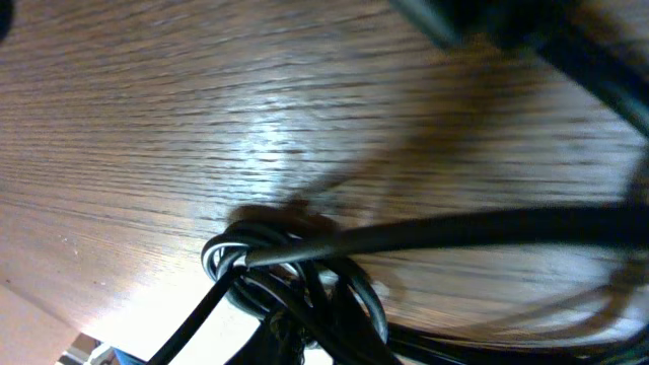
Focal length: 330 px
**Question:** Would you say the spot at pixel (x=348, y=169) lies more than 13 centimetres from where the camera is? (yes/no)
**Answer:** No.

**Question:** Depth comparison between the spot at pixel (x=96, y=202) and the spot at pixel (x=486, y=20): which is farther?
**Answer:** The spot at pixel (x=96, y=202).

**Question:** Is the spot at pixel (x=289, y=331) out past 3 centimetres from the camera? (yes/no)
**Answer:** Yes.

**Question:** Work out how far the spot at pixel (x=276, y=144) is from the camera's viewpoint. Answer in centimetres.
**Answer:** Approx. 6.6 centimetres.

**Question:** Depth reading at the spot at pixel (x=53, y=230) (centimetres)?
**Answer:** Approx. 18.4 centimetres.

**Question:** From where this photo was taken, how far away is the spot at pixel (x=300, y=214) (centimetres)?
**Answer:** Approx. 8.0 centimetres.

